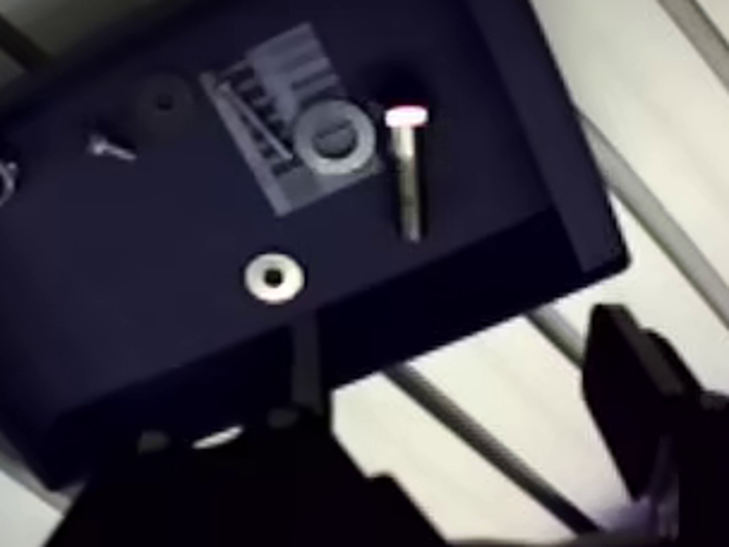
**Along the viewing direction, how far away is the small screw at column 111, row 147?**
about 10.2 inches

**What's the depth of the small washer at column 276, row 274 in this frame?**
about 11.4 inches

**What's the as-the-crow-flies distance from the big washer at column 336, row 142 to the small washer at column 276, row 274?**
about 1.9 inches

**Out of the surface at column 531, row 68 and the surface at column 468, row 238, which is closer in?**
the surface at column 531, row 68

